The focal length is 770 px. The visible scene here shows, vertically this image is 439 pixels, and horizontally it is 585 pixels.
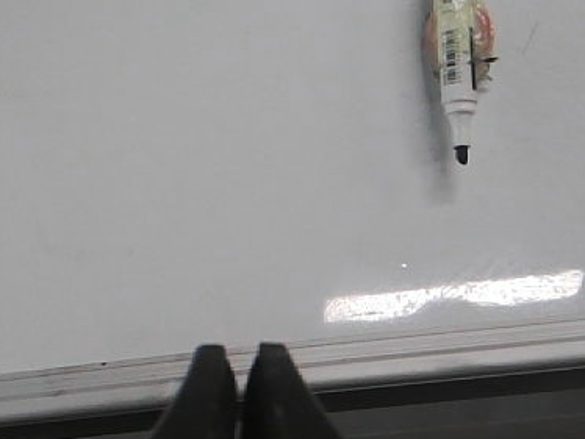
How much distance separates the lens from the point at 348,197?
33.8 centimetres

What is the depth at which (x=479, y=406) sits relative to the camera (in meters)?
0.34

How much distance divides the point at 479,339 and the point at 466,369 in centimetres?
1.4

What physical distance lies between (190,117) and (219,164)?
2.6 centimetres

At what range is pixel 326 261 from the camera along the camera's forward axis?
0.33 metres

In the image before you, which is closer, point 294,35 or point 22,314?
point 22,314

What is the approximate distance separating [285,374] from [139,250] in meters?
0.24

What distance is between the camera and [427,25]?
344mm

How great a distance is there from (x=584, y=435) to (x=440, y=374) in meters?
0.09

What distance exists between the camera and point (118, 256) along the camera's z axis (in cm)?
33.1

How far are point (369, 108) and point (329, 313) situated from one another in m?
0.09

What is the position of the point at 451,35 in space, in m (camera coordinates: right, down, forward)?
(0.067, -0.078, 0.329)

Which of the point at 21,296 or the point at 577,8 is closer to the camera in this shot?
the point at 21,296

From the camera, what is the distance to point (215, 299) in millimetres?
329

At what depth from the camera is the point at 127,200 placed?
0.34 m

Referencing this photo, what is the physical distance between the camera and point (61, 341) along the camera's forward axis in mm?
324

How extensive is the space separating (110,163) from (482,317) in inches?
6.82

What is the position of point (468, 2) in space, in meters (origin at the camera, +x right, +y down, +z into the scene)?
(0.075, -0.093, 0.332)

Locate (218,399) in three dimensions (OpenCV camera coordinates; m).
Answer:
(-0.009, 0.022, 0.095)

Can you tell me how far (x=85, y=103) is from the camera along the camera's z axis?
13.52 inches
